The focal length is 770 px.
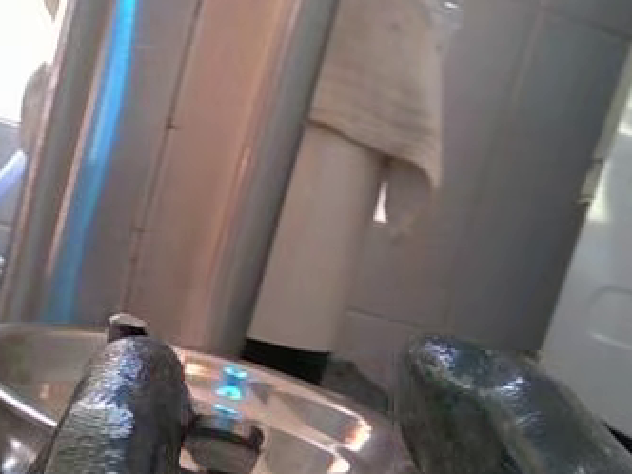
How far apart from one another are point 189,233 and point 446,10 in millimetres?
293

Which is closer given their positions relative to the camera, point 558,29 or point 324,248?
point 324,248

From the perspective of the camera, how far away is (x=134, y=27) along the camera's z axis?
0.295 m

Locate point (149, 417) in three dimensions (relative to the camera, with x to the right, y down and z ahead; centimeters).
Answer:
(-1.7, 1.8, 7.1)

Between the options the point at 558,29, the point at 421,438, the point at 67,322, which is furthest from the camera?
the point at 558,29

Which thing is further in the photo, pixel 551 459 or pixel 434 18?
pixel 434 18

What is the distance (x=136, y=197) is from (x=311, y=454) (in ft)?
0.408

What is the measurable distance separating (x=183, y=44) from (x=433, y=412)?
23.9 centimetres

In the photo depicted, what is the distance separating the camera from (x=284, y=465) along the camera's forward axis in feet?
0.813

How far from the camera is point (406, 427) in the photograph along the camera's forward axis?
0.325 ft

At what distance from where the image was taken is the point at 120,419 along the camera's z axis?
70mm

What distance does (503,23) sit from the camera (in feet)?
2.148

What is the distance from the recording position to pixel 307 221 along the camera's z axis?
0.481 m

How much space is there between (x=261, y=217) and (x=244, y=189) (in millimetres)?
15

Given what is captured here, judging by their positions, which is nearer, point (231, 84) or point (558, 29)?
point (231, 84)

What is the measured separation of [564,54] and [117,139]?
0.483m

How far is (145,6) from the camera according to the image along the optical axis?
295 millimetres

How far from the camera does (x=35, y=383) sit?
233 mm

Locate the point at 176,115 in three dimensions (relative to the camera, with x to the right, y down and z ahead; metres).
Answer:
(-0.056, -0.048, 0.297)

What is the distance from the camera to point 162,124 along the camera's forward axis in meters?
0.297

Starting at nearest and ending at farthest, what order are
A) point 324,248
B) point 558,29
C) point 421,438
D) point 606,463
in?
1. point 606,463
2. point 421,438
3. point 324,248
4. point 558,29

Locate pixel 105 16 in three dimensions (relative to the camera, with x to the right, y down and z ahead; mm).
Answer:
(-84, -88, 297)

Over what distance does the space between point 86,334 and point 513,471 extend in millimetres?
224
